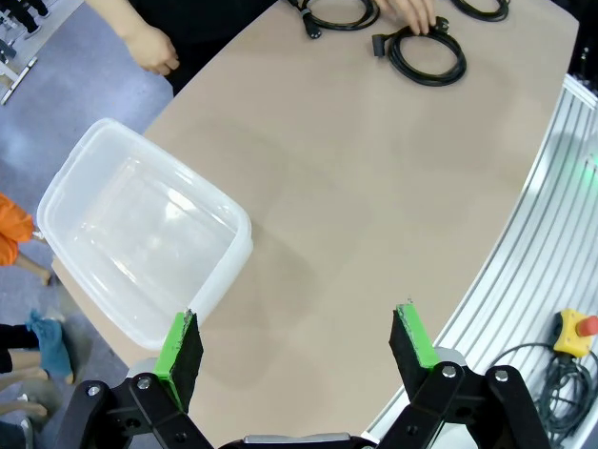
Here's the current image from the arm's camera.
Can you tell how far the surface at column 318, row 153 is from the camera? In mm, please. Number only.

528

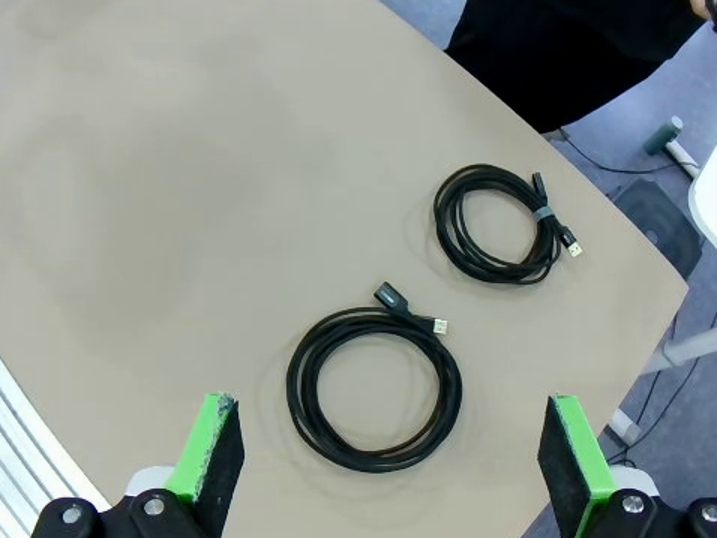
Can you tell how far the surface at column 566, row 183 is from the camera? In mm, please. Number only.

584

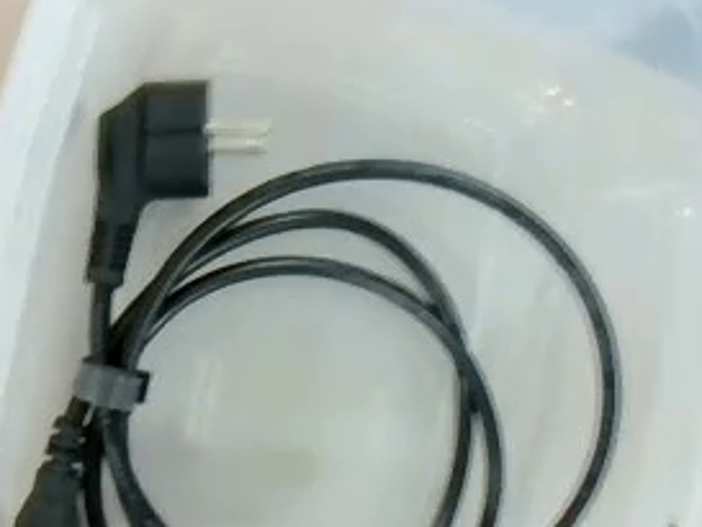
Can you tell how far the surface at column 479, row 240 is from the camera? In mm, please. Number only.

342

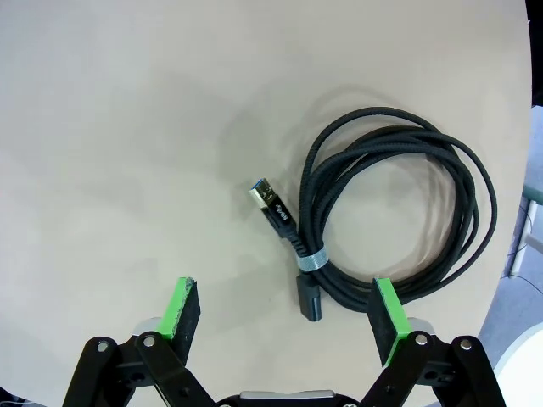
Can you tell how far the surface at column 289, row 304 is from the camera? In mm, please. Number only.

204

